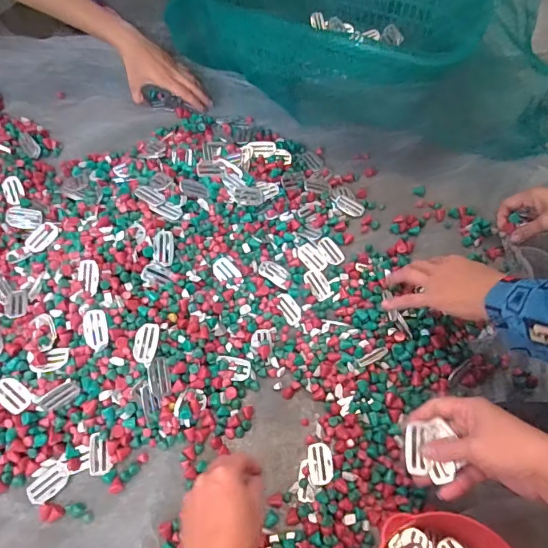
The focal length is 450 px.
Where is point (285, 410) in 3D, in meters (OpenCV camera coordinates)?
(0.015, 0.172, 0.565)

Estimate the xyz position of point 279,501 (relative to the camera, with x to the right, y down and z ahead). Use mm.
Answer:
(7, 255, 506)

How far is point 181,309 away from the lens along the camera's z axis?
583 millimetres

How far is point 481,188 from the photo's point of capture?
0.71 meters

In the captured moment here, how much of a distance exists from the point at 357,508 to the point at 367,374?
15.5 cm

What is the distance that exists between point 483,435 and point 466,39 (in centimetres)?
60.3

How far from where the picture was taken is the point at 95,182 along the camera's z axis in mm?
709

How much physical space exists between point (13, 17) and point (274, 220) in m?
0.71

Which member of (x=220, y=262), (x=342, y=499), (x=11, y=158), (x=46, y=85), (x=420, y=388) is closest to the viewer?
(x=342, y=499)

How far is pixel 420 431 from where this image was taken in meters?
0.44

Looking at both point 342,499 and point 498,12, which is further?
point 498,12

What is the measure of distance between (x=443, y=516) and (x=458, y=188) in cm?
48.8

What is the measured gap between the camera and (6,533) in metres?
0.48

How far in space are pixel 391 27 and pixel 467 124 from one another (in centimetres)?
31.1

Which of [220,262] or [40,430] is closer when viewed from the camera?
[40,430]

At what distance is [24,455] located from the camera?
0.51m

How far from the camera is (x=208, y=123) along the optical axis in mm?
774

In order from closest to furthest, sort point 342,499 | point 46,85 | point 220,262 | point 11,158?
point 342,499 → point 220,262 → point 11,158 → point 46,85

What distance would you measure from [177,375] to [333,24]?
756mm

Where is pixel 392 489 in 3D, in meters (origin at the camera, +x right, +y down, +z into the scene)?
(0.135, 0.246, 0.514)

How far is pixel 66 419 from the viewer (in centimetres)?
53.0

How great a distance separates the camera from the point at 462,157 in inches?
28.06

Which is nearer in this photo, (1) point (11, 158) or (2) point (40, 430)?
(2) point (40, 430)
